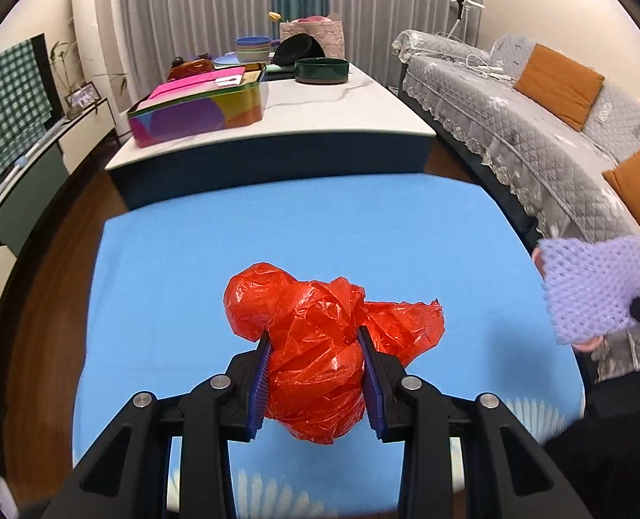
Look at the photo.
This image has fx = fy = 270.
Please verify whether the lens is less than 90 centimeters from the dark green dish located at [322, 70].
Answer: Yes.
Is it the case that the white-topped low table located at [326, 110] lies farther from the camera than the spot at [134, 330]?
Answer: Yes.
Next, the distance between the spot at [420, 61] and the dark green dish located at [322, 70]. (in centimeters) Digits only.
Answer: 108.8
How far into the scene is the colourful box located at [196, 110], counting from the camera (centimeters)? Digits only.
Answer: 34.3
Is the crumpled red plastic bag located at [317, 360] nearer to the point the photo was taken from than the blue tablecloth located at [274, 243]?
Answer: Yes.
